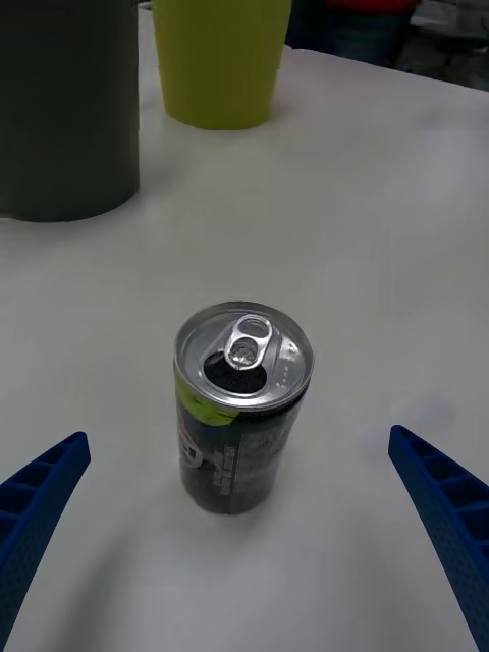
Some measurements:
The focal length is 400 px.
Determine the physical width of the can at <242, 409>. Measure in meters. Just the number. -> 0.048
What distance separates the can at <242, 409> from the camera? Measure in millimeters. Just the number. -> 135
